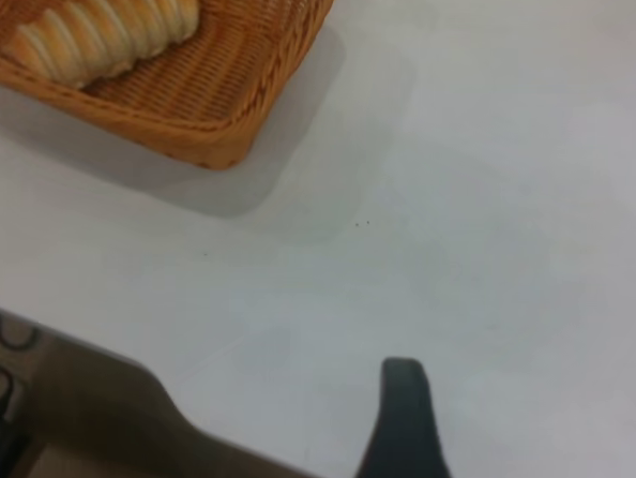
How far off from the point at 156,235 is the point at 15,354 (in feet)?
3.192

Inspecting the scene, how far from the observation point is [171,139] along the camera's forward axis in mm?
391

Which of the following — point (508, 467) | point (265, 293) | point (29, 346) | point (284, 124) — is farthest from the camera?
point (29, 346)

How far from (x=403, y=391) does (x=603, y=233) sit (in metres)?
0.420

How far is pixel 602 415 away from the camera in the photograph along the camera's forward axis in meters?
0.425

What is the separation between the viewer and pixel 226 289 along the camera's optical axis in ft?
1.458

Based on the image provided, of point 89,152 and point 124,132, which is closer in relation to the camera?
point 124,132

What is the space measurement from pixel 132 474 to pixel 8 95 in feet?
2.922

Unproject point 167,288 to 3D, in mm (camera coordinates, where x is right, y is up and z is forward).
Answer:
(-102, -34, 442)

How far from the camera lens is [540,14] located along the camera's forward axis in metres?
0.570

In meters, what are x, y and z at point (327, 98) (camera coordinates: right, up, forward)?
(0.007, 0.112, 0.519)

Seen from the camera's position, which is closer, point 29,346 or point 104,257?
point 104,257

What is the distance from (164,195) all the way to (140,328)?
10.0 centimetres

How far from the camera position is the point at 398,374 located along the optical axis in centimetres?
11.7

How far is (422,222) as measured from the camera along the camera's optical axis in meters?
0.476

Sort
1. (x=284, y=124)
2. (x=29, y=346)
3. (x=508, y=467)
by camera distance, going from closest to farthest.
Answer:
(x=508, y=467), (x=284, y=124), (x=29, y=346)

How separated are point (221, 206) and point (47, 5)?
228 millimetres

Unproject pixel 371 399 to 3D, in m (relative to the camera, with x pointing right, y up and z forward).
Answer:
(0.034, -0.103, 0.420)

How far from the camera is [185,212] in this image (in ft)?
1.533

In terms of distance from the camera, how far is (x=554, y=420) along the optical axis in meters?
0.421

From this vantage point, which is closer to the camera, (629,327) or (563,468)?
(563,468)

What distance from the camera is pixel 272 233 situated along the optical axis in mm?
465

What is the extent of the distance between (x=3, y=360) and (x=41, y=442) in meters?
0.180
